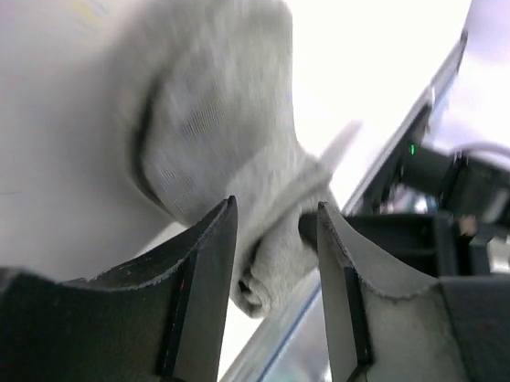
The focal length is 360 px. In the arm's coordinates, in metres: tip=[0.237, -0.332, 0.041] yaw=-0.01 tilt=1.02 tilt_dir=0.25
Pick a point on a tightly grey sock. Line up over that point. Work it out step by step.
Tightly grey sock: pixel (204, 61)
Spot straight below the gripper: (225, 182)
Gap right in the picture ~ -0.002 m
Gap up in the picture ~ 0.058 m
Picture right, in the arm's axes = (cos(yaw), sin(yaw)) = (cos(-0.01), sin(-0.01)) = (1.000, -0.010)
Picture up, in the arm's axes = (-sin(yaw), cos(yaw)) = (0.010, 1.000)
Move = gap right * picture right + gap up * picture up = -0.002 * (1.000, -0.010) + 0.058 * (0.010, 1.000) = (-0.001, 0.058) m
New position = tip + move = (0.237, -0.332) + (-0.001, 0.058) = (0.236, -0.274) m
Distance to move = sqrt((-0.001)**2 + 0.058**2) = 0.058 m
Lined up already (within 0.02 m)? 0.058 >= 0.02, so no
